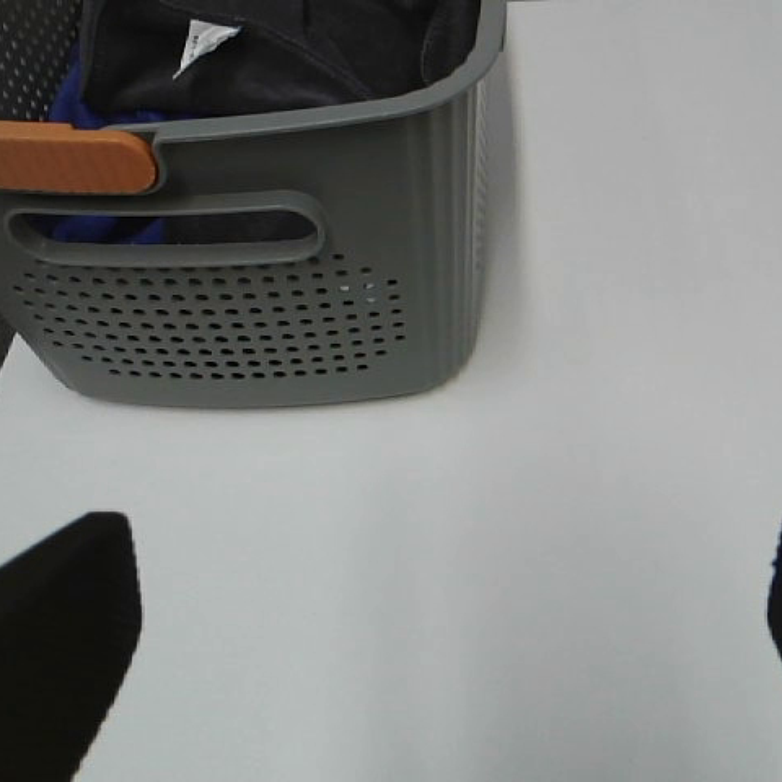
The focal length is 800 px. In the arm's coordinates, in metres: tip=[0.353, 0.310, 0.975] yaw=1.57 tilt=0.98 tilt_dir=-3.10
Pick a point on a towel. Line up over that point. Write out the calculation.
Towel: at (315, 56)
Going straight down, the gripper lands: below the picture
Error right in the picture ~ -0.080 m
Error up in the picture ~ 0.338 m
Picture right, in the arm's axes = (cos(yaw), sin(yaw)) = (cos(1.57), sin(1.57)) = (0.001, 1.000)
Picture up, in the arm's axes = (-sin(yaw), cos(yaw)) = (-1.000, 0.001)
Move = error right * picture right + error up * picture up = -0.080 * (0.001, 1.000) + 0.338 * (-1.000, 0.001) = (-0.338, -0.080) m
New position = tip + move = (0.353, 0.310) + (-0.338, -0.080) = (0.015, 0.230) m
Distance to move = sqrt((-0.338)**2 + (-0.080)**2) = 0.347 m
Lined up before moving (within 0.02 m)? 0.347 >= 0.02, so no
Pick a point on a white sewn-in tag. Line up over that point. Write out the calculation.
White sewn-in tag: at (202, 39)
Going straight down, the gripper lands: below the picture
Error right in the picture ~ -0.131 m
Error up in the picture ~ 0.322 m
Picture right, in the arm's axes = (cos(yaw), sin(yaw)) = (cos(1.57), sin(1.57)) = (0.001, 1.000)
Picture up, in the arm's axes = (-sin(yaw), cos(yaw)) = (-1.000, 0.001)
Move = error right * picture right + error up * picture up = -0.131 * (0.001, 1.000) + 0.322 * (-1.000, 0.001) = (-0.322, -0.131) m
New position = tip + move = (0.353, 0.310) + (-0.322, -0.131) = (0.031, 0.179) m
Distance to move = sqrt((-0.322)**2 + (-0.131)**2) = 0.348 m
Lined up before moving (within 0.02 m)? 0.348 >= 0.02, so no
